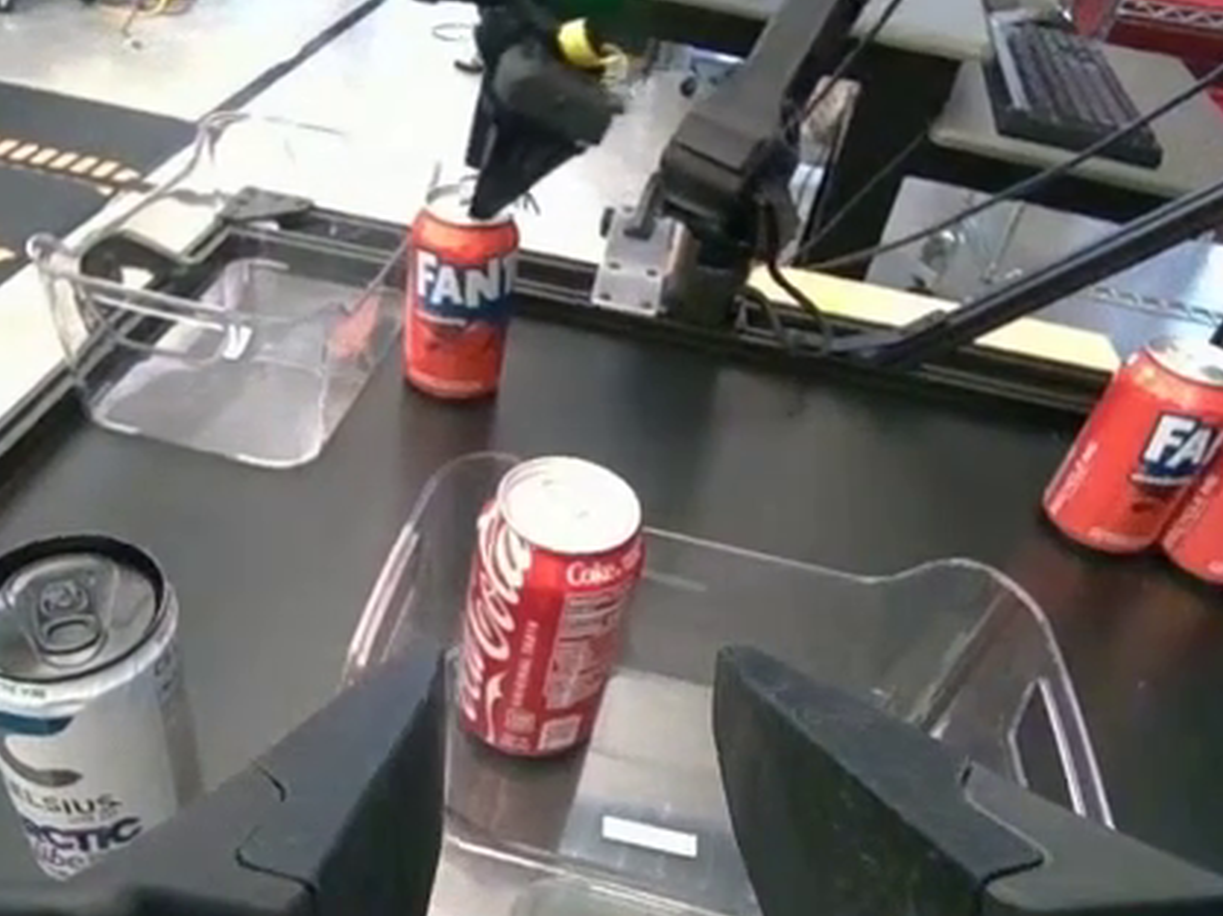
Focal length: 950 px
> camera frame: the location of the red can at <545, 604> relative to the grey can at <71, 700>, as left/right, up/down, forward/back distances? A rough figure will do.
13 cm right, 2 cm up, 11 cm forward
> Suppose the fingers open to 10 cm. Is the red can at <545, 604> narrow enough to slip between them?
Yes
